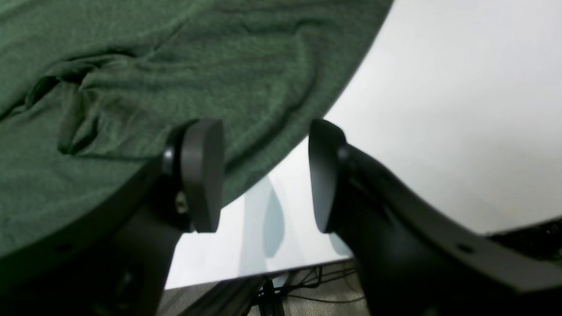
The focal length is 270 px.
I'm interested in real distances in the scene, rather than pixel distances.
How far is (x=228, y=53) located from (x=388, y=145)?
121 mm

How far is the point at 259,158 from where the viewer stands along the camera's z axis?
0.17 meters

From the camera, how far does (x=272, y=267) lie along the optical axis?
6.31 inches

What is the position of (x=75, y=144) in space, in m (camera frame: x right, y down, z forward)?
(-0.149, -0.010, 0.191)

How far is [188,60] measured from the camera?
0.19m

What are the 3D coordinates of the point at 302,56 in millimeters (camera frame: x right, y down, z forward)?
(14, -66, 173)

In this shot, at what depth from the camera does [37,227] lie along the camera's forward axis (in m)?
0.19

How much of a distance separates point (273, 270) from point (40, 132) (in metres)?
0.20

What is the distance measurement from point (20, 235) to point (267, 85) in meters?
0.21

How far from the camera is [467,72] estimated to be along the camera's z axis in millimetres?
152

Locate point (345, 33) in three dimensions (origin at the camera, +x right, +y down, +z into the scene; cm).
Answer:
(4.1, -8.0, 17.0)

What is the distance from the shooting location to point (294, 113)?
17.0cm

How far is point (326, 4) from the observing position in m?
0.17

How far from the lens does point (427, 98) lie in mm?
154

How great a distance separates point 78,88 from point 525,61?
29.4 centimetres

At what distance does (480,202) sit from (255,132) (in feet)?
0.43

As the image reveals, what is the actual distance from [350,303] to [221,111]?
2.755ft

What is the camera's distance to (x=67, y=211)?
189 mm
